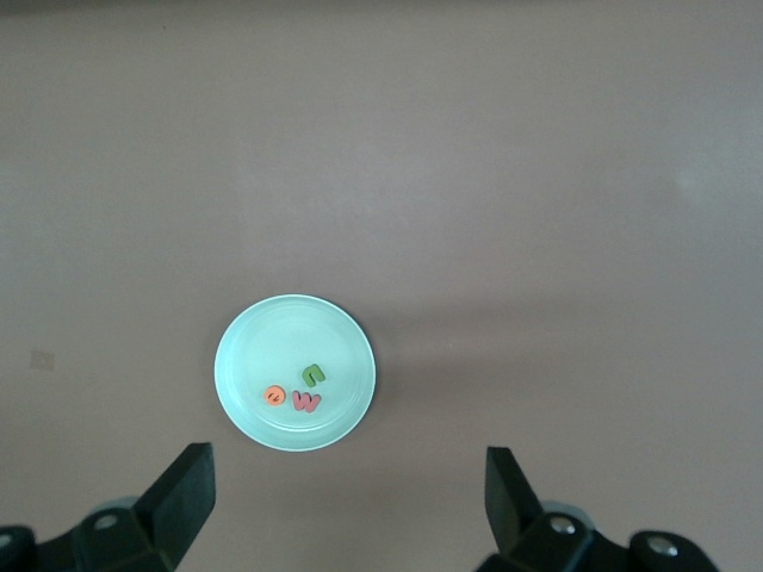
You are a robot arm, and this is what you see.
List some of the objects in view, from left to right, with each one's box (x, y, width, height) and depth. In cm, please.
- turquoise plate: [215, 294, 161, 158], 58.7 cm
- pink letter w: [292, 391, 29, 23], 58.7 cm

